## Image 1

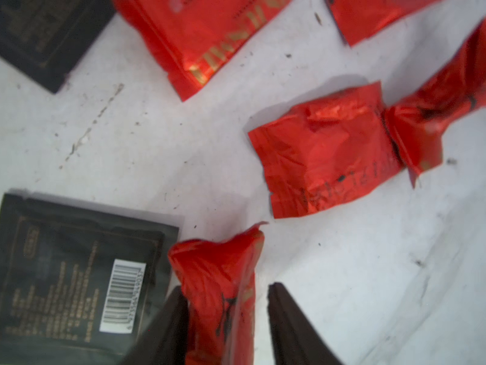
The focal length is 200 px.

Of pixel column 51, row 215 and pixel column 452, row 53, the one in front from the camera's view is pixel column 51, row 215.
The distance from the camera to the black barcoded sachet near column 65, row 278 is 10 centimetres.
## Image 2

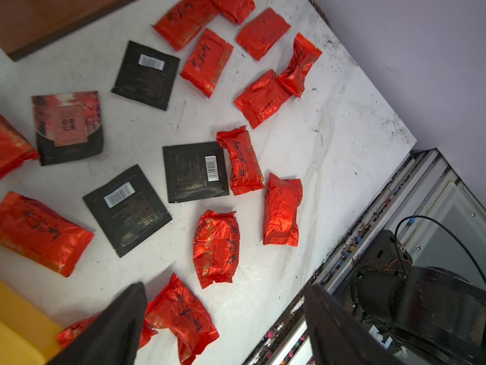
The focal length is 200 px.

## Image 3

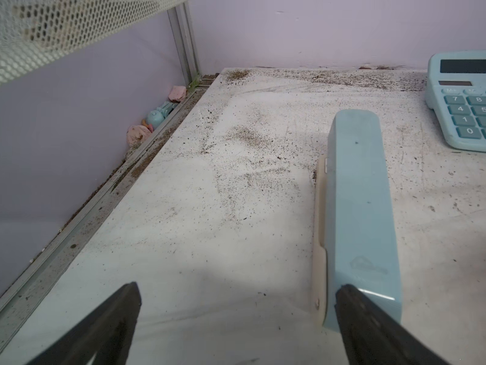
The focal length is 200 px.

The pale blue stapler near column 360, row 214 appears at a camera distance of 12 centimetres.
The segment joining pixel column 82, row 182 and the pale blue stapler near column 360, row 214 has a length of 32 centimetres.
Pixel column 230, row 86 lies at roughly 38 centimetres from the camera.
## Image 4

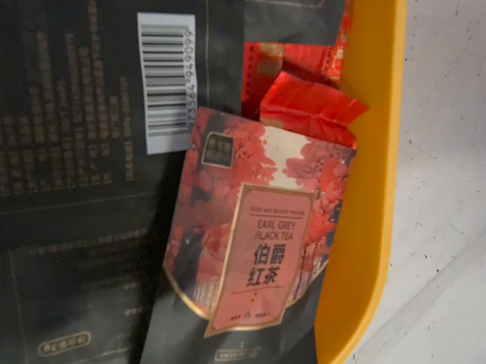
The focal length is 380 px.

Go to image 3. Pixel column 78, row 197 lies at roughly 27 centimetres from the camera.
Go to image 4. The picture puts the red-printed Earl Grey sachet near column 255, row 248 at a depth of 13 centimetres.
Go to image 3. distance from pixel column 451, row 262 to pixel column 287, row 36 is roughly 38 centimetres
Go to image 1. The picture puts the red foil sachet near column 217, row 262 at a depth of 8 centimetres.
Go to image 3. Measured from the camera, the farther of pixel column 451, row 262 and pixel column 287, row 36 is pixel column 287, row 36.
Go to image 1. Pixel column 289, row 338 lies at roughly 8 centimetres from the camera.
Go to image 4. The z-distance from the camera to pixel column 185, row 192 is 11 centimetres.
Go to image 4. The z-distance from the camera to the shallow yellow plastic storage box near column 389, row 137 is 16 centimetres.
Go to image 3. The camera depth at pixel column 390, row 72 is 34 centimetres.
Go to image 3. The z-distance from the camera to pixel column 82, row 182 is 27 centimetres.
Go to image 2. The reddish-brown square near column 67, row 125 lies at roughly 25 centimetres from the camera.
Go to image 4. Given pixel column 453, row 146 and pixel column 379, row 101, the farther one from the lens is pixel column 453, row 146.
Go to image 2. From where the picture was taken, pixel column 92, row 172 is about 26 centimetres away.
